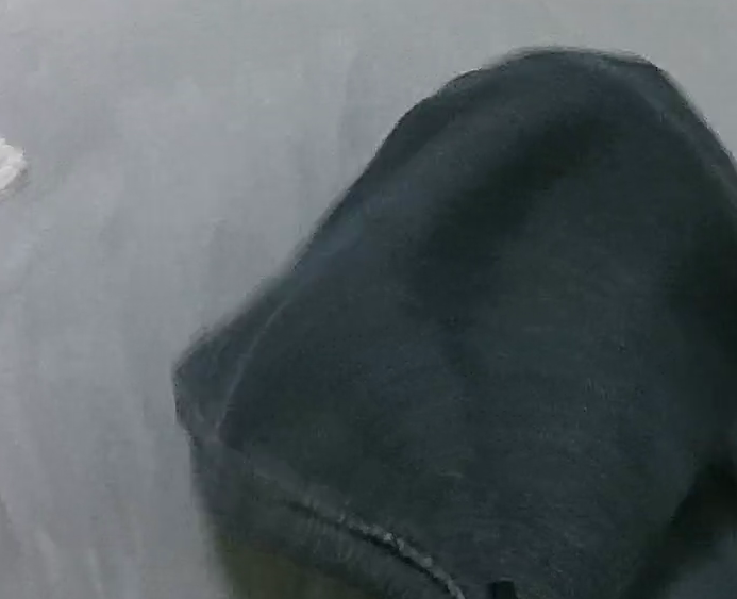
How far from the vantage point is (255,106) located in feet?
1.575

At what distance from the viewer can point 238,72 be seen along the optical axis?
516 mm

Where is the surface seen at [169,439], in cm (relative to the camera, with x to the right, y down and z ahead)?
(-7.9, 5.3, 30.0)

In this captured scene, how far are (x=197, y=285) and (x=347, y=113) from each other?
0.550 feet

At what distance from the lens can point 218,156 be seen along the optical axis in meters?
0.440

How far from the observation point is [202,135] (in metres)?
0.456

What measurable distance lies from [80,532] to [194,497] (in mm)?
46

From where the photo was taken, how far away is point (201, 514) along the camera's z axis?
27.7 centimetres

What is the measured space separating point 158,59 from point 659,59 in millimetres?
370

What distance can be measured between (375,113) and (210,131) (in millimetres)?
100

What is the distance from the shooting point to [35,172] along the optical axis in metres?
0.438

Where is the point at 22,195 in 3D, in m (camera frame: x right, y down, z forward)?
(-0.198, -0.064, 0.421)

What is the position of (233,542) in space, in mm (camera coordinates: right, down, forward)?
(-49, 84, 268)

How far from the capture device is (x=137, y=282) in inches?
14.30

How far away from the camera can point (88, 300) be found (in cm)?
35.5

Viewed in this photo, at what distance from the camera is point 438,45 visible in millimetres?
548

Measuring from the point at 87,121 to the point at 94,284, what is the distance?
16.5cm

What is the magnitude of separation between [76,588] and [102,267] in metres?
0.168
